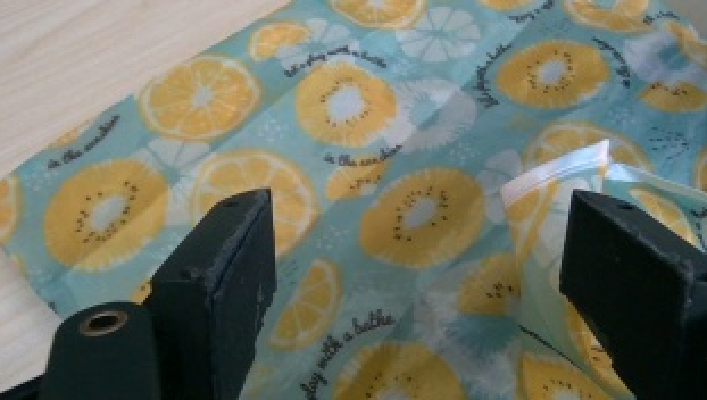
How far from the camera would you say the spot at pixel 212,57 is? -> Roughly 23.4 centimeters.
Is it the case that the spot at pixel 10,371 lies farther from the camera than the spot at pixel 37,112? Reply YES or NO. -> NO
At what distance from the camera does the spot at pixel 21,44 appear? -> It's about 24.8 centimeters away.
